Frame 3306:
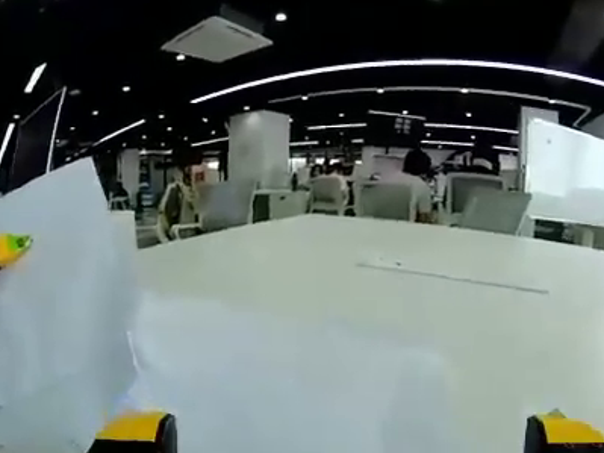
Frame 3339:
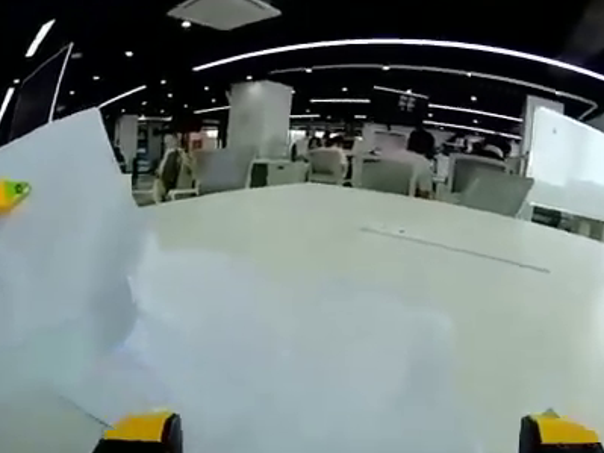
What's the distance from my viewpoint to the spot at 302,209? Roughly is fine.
roughly 64 cm

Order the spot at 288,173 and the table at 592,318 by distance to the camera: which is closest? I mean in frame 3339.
the table at 592,318

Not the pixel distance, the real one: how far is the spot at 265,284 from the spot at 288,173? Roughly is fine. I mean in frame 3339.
roughly 348 cm

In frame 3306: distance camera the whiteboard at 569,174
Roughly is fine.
roughly 142 cm

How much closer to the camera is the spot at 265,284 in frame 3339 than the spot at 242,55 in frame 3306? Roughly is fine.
379 cm

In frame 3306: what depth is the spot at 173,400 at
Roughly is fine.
roughly 17 cm

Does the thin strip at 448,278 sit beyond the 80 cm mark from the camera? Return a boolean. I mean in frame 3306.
false

